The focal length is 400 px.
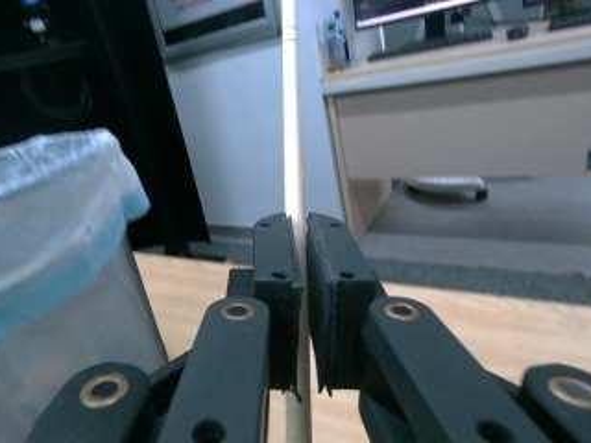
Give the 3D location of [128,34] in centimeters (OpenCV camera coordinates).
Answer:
(-60.5, -67.9, 140.0)

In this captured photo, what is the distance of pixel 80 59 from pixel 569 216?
2.00 meters

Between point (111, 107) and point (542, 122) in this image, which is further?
point (111, 107)

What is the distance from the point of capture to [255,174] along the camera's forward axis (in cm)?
181.3

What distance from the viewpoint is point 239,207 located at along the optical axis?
1.96 m

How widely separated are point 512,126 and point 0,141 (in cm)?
163.9

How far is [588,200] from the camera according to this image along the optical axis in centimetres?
176.5

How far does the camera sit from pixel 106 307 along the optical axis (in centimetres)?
31.8

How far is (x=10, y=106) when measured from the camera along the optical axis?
125.0 cm

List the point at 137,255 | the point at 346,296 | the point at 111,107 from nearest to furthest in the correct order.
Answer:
the point at 346,296 < the point at 137,255 < the point at 111,107

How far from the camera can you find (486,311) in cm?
45.8

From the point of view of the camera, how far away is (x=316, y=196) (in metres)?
1.73

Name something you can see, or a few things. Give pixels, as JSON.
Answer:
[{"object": "stick", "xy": [294, 119]}]

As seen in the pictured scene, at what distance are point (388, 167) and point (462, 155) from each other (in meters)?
0.26

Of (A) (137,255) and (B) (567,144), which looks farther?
(B) (567,144)

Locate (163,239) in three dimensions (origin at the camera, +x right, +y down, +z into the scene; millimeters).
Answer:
(-587, 78, 1739)

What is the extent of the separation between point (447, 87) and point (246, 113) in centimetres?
77.8

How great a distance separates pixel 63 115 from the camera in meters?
1.41
